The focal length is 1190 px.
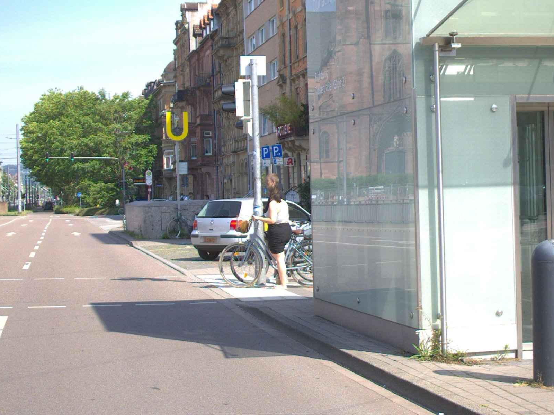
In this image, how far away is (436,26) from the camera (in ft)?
31.3

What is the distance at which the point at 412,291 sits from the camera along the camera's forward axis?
388 inches

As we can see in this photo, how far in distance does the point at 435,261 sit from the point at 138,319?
5.39 m

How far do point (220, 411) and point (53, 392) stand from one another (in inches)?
62.2

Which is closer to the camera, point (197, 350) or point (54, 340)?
point (197, 350)

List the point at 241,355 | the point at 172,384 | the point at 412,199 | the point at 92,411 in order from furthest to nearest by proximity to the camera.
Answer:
the point at 241,355 > the point at 412,199 > the point at 172,384 > the point at 92,411

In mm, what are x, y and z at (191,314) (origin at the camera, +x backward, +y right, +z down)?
(-14302, -1030, 1286)

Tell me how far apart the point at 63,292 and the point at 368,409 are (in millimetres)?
10509

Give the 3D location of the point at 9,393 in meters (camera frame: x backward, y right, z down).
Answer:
(-9.04, -2.03, 1.41)

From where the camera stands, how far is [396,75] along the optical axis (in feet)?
33.7

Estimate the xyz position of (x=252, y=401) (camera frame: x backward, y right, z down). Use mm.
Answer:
(-8506, -175, 1380)

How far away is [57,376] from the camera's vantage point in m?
9.74

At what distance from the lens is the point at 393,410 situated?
8.06 m

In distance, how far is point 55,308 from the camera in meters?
15.4

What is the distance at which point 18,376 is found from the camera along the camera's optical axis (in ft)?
32.0

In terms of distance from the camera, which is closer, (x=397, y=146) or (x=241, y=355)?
(x=397, y=146)

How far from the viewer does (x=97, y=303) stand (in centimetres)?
1595

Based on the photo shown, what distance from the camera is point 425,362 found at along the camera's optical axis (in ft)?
31.2

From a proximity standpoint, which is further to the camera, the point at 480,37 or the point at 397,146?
the point at 397,146

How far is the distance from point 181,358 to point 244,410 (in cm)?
242

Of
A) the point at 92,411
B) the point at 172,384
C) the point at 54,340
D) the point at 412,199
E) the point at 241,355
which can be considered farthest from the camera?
the point at 54,340

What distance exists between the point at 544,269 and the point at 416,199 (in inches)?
73.5

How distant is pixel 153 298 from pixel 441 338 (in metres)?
7.78
